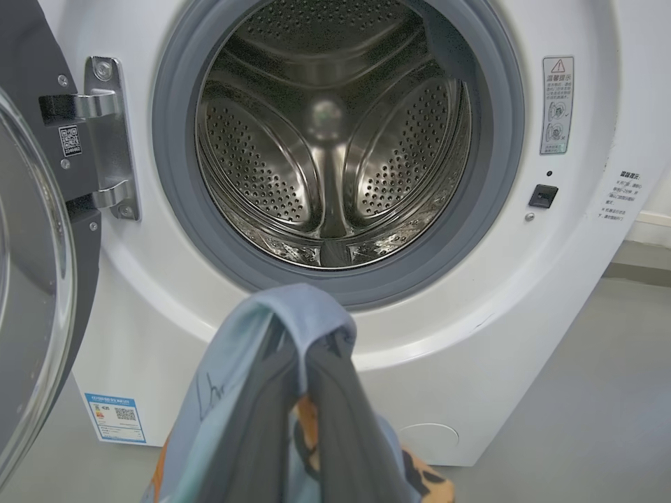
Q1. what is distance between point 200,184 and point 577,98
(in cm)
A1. About 33.3 cm apart.

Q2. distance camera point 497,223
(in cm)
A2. Maybe 34.7 cm.

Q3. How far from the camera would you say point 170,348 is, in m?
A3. Approximately 0.376 m.

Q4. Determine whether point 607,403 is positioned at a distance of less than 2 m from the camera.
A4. yes

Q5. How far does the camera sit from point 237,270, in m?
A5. It's 0.354 m away.

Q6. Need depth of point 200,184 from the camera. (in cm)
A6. Close to 31.6 cm.

